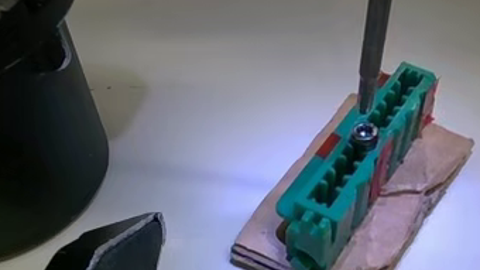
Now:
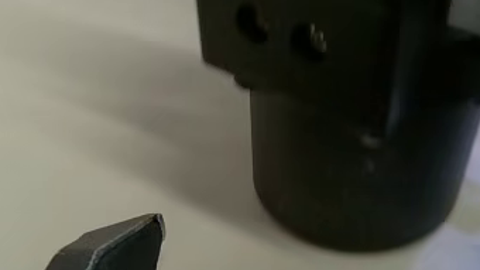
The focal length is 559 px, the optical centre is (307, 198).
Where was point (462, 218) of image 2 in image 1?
[107, 192]
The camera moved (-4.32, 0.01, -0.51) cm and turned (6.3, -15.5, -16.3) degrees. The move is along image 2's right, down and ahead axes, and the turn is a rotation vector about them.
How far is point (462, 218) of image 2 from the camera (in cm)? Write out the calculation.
Same point in image 1: (107, 192)
Lens distortion: small
With the camera's turn undone = (107, 192) rotated by (-6.3, 15.5, 16.3) degrees = (265, 220)
Parallax in x = 265 - 462 = -197 px
Pixels from centre = 265 - 307 = -42 px
Depth = (focal length × move right - pixels from centre × move ahead) / parallax = (559 × (-4.32) - (-42) × (-0.51)) / (-197) = (-2414.88 - 21.42) / (-197) = -2436.3 / (-197) = 12.4 cm
